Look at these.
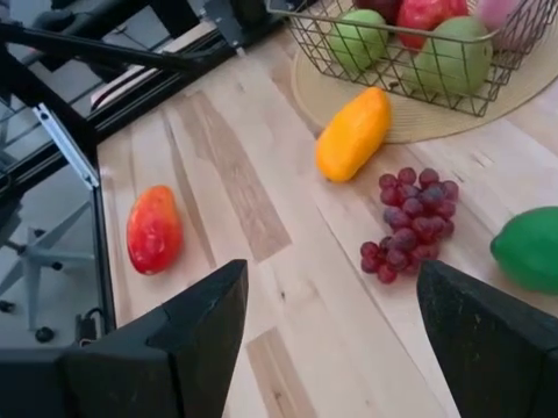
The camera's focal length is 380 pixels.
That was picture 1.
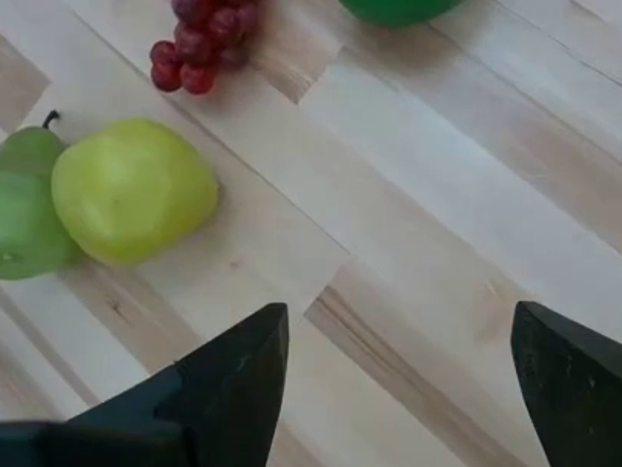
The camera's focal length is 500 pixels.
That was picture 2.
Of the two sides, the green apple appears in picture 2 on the left.
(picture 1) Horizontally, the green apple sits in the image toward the right.
